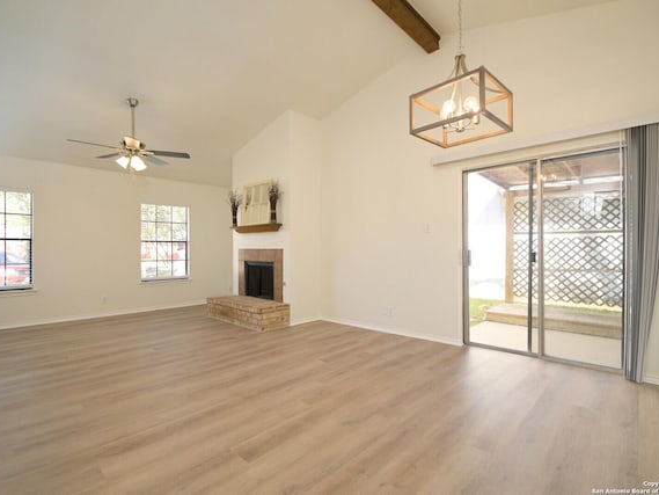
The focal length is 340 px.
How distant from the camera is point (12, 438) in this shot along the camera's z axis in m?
2.19

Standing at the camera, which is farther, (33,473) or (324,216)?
(324,216)

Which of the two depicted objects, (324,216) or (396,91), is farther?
(324,216)

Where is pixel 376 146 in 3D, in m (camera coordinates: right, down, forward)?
(0.72, -1.55, 5.20)

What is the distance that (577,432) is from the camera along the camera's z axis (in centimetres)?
231

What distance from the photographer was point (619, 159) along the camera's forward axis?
343 cm

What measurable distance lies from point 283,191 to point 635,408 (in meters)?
4.79

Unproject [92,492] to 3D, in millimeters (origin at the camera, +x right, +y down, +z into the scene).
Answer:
(-1217, 1251, 1698)

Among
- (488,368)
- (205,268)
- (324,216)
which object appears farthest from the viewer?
(205,268)

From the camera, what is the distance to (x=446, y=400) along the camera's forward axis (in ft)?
9.08

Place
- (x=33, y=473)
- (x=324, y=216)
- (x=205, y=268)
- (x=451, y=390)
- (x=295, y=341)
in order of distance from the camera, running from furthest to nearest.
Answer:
(x=205, y=268)
(x=324, y=216)
(x=295, y=341)
(x=451, y=390)
(x=33, y=473)

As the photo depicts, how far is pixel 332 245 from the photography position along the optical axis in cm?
582

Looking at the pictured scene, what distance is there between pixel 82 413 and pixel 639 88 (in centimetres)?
556

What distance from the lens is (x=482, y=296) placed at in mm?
4356

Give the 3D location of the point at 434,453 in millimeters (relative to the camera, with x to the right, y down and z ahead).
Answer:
(635, 1248, 2058)

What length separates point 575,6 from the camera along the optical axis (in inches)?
139

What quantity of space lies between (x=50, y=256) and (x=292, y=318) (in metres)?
4.30

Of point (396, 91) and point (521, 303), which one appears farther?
point (396, 91)

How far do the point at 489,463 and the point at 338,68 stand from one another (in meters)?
4.83

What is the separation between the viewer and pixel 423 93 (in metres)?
2.27

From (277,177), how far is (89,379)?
3763 mm

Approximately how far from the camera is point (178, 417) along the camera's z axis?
247 cm

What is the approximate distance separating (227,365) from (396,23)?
4.37m
